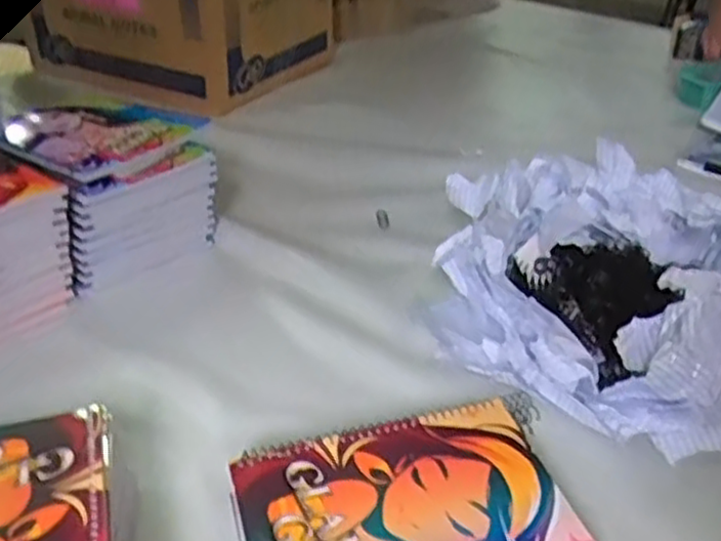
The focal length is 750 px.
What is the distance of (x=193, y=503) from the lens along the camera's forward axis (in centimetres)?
52.7

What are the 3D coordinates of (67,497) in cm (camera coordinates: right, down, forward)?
(-16.7, 12.9, 43.0)

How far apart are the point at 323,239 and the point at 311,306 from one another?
13.5 centimetres

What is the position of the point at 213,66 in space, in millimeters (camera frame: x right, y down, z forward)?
(-217, -302, 1112)

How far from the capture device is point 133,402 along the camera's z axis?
622 millimetres

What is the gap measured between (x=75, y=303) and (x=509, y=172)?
1.441 feet

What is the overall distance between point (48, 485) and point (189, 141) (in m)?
0.442

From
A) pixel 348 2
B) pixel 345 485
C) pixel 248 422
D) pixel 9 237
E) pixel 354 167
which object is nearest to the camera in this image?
pixel 345 485

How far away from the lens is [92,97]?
1.263m

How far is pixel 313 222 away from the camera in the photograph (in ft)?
2.836

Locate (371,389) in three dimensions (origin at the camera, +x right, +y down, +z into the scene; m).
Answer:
(0.009, 0.098, 0.615)

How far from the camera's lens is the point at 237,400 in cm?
62.4

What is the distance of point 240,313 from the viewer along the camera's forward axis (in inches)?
28.28

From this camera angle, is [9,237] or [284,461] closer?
[284,461]

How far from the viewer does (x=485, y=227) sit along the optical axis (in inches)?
25.41

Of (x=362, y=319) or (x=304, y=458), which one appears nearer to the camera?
(x=304, y=458)

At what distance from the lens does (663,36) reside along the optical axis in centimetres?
145.1

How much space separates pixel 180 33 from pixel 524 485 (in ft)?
2.878

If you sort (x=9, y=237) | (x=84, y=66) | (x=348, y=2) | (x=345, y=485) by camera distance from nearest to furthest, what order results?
(x=345, y=485) < (x=9, y=237) < (x=84, y=66) < (x=348, y=2)

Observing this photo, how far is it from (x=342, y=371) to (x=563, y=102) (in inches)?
29.73

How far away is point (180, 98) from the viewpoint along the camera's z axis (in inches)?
46.30

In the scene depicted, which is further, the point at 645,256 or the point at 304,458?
the point at 645,256

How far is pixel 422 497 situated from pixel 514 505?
57 millimetres
